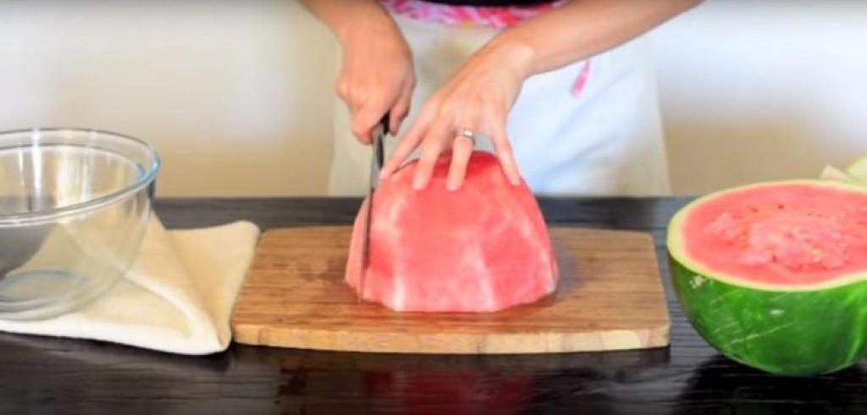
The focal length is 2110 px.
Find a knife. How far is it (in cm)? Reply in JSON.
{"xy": [372, 187], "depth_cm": 200.3}
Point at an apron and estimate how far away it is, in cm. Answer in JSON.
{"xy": [542, 120], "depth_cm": 235.7}
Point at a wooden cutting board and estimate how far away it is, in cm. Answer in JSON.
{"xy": [550, 324], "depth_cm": 194.1}
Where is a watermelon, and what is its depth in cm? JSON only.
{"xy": [455, 242], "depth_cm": 195.0}
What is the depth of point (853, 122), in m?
2.82
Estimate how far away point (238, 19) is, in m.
2.78
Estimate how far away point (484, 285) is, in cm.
196.0
